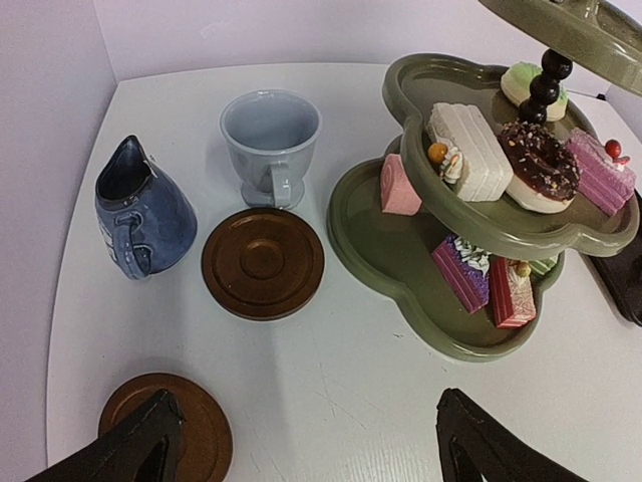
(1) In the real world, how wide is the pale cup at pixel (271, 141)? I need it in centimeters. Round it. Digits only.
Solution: 7
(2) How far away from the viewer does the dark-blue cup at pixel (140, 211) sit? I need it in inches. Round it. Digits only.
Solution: 10
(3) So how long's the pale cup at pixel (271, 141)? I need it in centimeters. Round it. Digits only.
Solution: 11
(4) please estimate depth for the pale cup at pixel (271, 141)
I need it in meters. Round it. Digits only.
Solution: 0.33
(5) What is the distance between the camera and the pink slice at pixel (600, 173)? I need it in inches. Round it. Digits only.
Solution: 7
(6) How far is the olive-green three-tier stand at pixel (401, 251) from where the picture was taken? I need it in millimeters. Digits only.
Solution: 323
